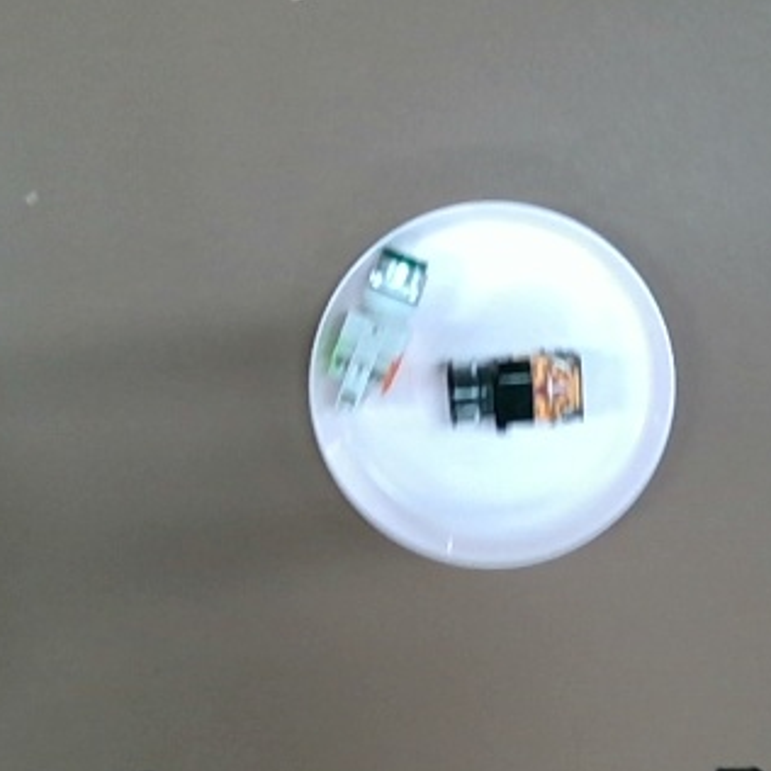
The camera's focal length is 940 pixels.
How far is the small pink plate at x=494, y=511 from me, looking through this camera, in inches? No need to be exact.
20
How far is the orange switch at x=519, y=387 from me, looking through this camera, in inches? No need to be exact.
19
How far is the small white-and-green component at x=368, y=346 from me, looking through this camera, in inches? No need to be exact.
18
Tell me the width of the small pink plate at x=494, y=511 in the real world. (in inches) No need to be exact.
7
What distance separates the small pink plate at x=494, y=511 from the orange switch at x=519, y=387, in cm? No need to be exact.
7
